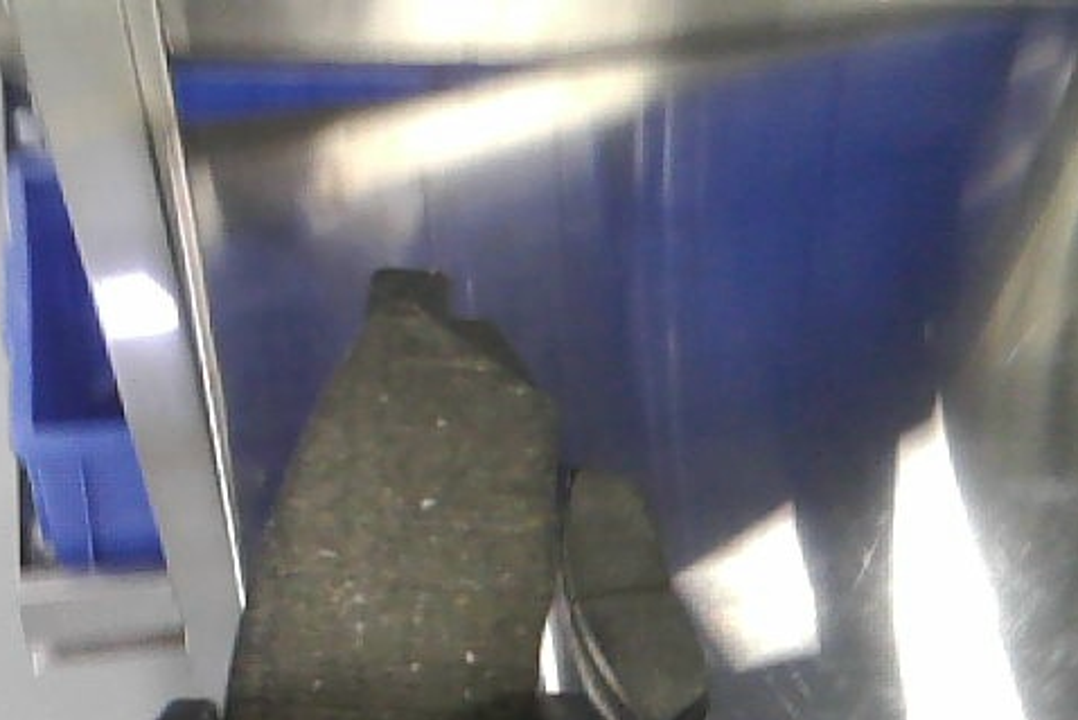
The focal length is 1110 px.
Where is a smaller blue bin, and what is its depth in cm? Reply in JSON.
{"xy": [68, 441], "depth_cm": 81.2}
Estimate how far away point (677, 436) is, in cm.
42.2
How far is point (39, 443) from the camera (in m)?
0.803
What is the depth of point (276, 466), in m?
0.420
